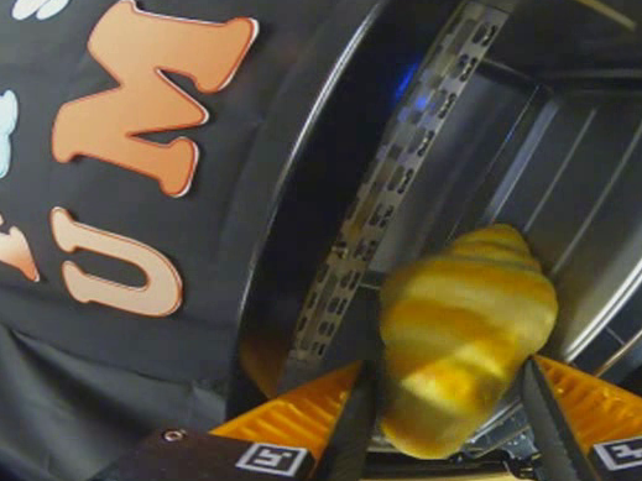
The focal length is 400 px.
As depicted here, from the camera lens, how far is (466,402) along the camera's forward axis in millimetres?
123

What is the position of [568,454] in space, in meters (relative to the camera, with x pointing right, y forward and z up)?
(0.055, 0.072, -0.062)

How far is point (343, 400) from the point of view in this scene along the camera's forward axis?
122 mm

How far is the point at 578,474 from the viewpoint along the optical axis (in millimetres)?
62

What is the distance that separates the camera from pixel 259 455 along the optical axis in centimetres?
8.4

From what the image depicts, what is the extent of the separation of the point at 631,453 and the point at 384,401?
0.310ft

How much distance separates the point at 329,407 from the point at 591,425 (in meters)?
0.078

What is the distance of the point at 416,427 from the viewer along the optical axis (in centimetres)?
13.1

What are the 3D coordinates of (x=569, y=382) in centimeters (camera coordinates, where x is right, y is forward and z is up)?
(7.8, 10.7, -5.6)

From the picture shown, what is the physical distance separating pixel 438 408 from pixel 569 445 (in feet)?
0.180

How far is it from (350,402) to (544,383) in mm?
64

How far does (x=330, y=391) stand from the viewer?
0.129 meters

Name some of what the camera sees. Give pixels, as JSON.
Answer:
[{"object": "croissant", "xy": [459, 343]}, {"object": "oven", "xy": [609, 137]}, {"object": "metal tray", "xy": [633, 199]}, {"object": "perforated side wall", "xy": [400, 176]}]

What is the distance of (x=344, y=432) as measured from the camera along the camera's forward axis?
0.340 feet

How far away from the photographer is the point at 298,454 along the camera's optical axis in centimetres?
8.4
